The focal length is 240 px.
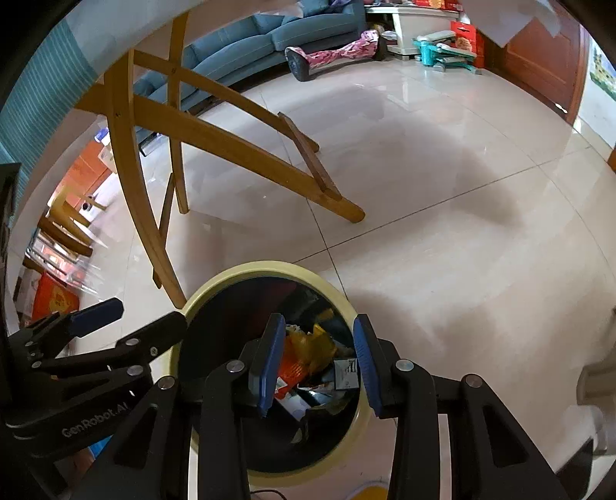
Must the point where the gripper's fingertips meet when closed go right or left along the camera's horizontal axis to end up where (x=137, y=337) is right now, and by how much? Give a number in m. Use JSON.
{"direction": "left", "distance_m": 0.106}

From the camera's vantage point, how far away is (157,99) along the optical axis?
3.356 feet

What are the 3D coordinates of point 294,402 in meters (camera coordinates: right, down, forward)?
(-0.041, 0.226, 0.339)

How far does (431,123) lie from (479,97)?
487 mm

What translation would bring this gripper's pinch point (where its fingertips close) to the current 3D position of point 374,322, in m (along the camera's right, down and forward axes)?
(0.105, 0.075, 0.308)

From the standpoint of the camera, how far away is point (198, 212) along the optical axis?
715 mm

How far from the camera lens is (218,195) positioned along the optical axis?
720mm

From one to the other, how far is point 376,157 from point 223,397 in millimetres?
694

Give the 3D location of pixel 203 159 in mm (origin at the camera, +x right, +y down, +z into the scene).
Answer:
(-517, -464, 887)

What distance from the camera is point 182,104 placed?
1.15 m

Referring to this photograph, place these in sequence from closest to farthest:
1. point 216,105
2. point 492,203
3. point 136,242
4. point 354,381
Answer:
point 354,381 → point 492,203 → point 136,242 → point 216,105

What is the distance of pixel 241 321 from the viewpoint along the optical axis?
0.33 meters

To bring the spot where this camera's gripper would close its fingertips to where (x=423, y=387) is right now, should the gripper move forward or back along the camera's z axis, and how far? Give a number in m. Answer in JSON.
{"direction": "back", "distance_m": 0.062}

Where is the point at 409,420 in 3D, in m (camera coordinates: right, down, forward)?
(0.027, 0.046, 0.055)

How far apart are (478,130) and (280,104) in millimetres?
916

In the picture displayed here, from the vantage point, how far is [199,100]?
119.2 centimetres

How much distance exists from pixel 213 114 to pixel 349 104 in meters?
0.93

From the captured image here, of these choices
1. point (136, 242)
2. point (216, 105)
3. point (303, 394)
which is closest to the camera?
point (303, 394)

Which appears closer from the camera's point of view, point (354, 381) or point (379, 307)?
point (354, 381)

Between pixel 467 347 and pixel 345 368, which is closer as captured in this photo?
pixel 345 368

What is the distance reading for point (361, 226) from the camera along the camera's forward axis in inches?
20.96

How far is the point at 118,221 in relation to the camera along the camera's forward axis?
0.95 meters

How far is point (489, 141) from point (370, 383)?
0.88 m

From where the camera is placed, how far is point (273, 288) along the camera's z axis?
306 millimetres

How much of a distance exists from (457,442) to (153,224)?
0.45 m

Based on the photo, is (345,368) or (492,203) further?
(492,203)

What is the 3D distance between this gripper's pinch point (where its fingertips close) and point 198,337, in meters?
0.23
